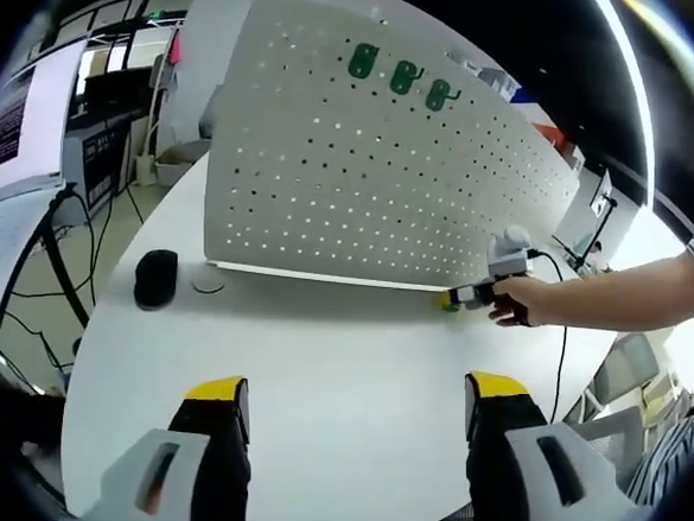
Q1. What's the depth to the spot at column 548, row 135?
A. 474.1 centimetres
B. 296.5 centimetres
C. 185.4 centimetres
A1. B

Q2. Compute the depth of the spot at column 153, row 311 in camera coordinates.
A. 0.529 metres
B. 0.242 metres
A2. B

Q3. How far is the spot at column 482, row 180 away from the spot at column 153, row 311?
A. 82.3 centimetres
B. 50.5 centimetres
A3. B

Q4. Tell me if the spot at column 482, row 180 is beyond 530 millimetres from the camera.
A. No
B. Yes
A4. A

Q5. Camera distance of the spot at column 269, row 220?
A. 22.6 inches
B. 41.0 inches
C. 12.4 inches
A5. C

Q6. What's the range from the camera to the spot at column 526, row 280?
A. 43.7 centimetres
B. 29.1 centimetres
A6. B

